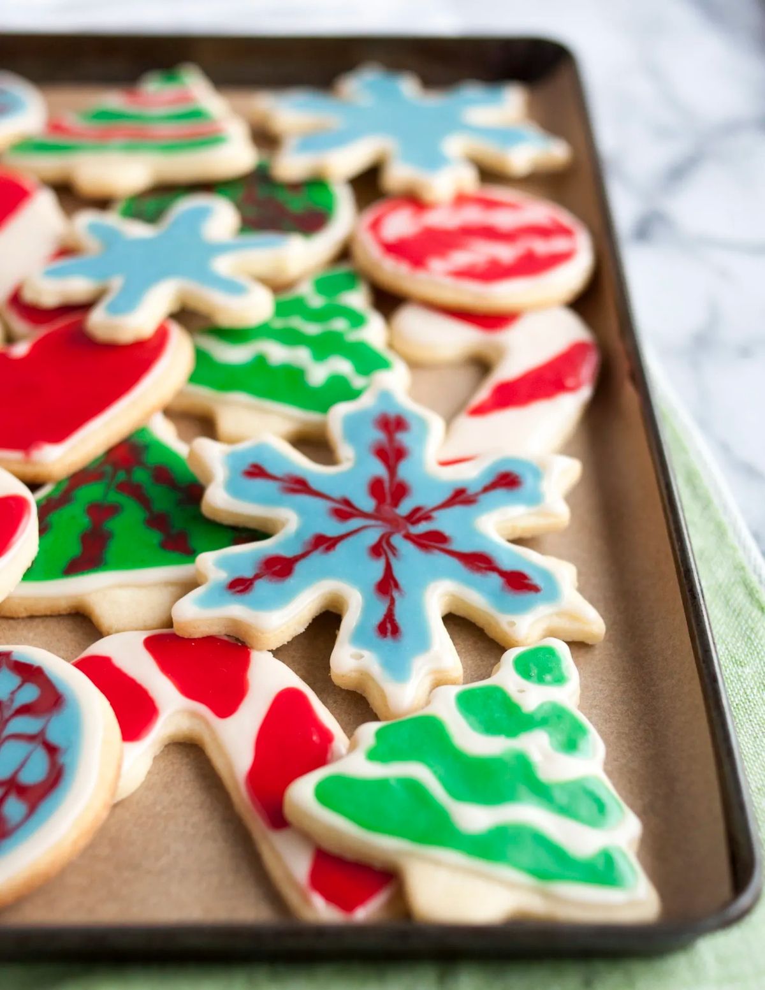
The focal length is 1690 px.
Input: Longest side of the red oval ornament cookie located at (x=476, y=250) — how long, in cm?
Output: 6.7
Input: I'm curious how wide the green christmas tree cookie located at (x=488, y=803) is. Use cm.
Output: 6.9
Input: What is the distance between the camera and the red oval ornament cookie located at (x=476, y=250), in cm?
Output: 48.0
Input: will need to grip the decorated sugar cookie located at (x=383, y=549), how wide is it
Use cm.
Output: 8.5
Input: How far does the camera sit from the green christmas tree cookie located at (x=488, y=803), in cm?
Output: 33.6
